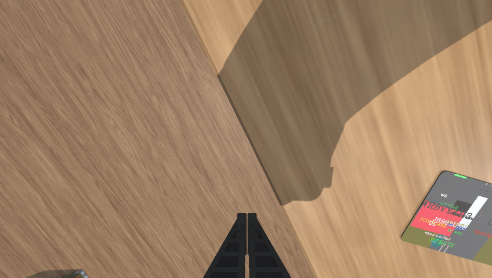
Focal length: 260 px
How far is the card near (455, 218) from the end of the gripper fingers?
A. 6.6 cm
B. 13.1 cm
B. 13.1 cm
